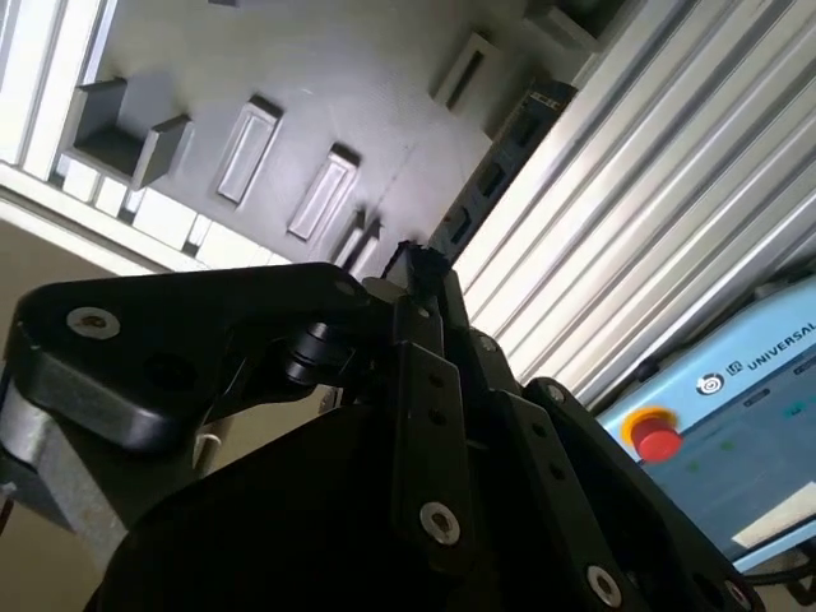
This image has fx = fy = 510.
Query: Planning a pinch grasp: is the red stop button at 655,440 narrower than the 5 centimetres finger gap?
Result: Yes.
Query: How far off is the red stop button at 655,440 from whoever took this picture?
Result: 32.3 centimetres.
